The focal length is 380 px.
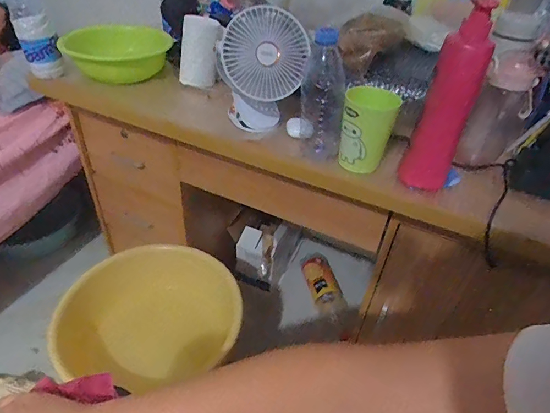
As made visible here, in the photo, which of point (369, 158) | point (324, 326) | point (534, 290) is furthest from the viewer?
point (324, 326)

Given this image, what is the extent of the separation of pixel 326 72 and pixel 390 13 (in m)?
0.218

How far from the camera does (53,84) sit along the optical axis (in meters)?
0.814

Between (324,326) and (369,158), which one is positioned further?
(324,326)

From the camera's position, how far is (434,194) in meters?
0.582

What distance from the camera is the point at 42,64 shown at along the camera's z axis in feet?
2.580

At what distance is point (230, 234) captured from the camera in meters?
1.218

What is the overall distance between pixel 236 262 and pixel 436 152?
2.280 feet

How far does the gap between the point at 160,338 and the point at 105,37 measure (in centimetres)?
72.0

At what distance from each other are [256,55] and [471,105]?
1.302 feet

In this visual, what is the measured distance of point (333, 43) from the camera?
53.8 centimetres

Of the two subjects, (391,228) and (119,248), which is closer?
(391,228)

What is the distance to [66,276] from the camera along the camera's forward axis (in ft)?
6.332

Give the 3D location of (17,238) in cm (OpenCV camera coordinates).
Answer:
(-86.7, 10.7, 127.5)

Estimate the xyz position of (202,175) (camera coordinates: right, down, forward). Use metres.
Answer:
(-0.157, -0.068, 0.822)

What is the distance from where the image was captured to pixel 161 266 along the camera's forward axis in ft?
2.928

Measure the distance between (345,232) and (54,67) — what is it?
70.3cm

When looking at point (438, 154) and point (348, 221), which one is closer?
point (348, 221)

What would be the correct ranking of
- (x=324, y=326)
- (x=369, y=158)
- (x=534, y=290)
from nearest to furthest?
(x=369, y=158)
(x=534, y=290)
(x=324, y=326)

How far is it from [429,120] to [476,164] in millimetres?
134

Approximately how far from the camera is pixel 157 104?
803 millimetres

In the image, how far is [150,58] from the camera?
0.830 metres

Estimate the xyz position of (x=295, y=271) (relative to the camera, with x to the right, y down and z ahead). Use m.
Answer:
(0.070, 0.228, 1.324)
